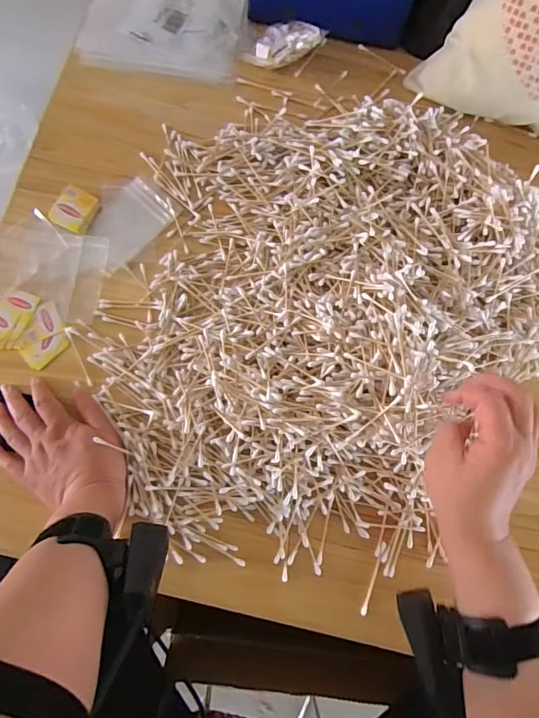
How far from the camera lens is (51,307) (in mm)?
481

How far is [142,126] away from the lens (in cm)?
52.1

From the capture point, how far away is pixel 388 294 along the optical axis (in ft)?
1.383

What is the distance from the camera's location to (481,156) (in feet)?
1.668

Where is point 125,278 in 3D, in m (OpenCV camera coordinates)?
(-0.167, -0.094, 0.487)

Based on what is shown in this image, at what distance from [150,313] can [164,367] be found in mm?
69

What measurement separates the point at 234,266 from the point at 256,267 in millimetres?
28

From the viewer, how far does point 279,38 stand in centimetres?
51.0

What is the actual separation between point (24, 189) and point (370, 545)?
0.575m

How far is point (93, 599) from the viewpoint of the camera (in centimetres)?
29.0

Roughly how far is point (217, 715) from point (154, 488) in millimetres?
288

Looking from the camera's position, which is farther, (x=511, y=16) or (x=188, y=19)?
(x=188, y=19)

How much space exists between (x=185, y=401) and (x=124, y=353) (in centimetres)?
9.3

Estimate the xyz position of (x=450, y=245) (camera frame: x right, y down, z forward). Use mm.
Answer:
(206, -129, 479)

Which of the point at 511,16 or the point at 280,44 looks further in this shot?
the point at 280,44

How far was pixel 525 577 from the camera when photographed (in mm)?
324

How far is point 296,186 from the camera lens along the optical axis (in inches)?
19.80

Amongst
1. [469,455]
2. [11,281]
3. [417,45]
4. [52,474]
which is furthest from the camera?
[417,45]

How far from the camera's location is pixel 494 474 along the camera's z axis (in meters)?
0.315

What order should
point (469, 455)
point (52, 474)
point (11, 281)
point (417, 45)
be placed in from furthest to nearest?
point (417, 45)
point (11, 281)
point (52, 474)
point (469, 455)

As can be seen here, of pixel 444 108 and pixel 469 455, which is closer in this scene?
pixel 469 455

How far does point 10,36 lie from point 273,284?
87.5 centimetres

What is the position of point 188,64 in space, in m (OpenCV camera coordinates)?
(-0.105, -0.382, 0.543)
